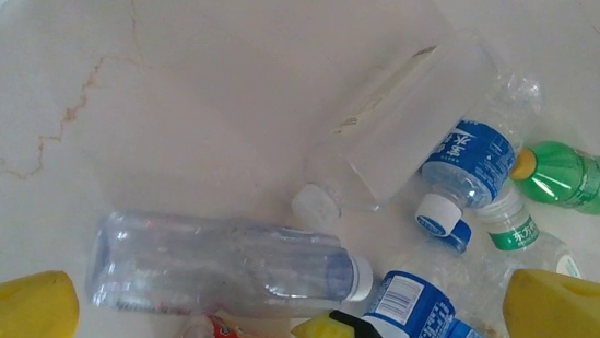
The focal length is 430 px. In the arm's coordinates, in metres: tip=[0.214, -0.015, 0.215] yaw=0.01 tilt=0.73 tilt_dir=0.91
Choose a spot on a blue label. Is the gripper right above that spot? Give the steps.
Blue label: at (409, 302)
Going straight down, the gripper lands at: (135, 219)
Gap right in the image ≈ 0.180 m
Gap up in the image ≈ -0.065 m
Image right, in the arm's axes = (cos(yaw), sin(yaw)) = (cos(0.01), sin(0.01)) = (1.000, 0.010)
Image up, in the arm's axes = (-sin(yaw), cos(yaw)) = (-0.010, 1.000)
Move = gap right × image right + gap up × image up = 0.180 × (1.000, 0.010) + (-0.065) × (-0.010, 1.000) = (0.181, -0.063) m
New position = tip + move = (0.214, -0.015) + (0.181, -0.063) = (0.395, -0.078) m
Distance to move = √(0.181² + (-0.063)²) = 0.192 m
Lined up (within 0.02 m)? 0.192 ≥ 0.02, so no
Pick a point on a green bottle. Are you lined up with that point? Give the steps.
Green bottle: at (555, 174)
Going straight down, the gripper lands at: (135, 219)
Gap right in the image ≈ 0.359 m
Gap up in the image ≈ 0.024 m
Image right, in the arm's axes = (cos(yaw), sin(yaw)) = (cos(0.01), sin(0.01)) = (1.000, 0.010)
Image up, in the arm's axes = (-sin(yaw), cos(yaw)) = (-0.010, 1.000)
Move = gap right × image right + gap up × image up = 0.359 × (1.000, 0.010) + 0.024 × (-0.010, 1.000) = (0.359, 0.028) m
New position = tip + move = (0.214, -0.015) + (0.359, 0.028) = (0.573, 0.013) m
Distance to move = √(0.359² + 0.028²) = 0.360 m
Lined up (within 0.02 m)? 0.360 ≥ 0.02, so no
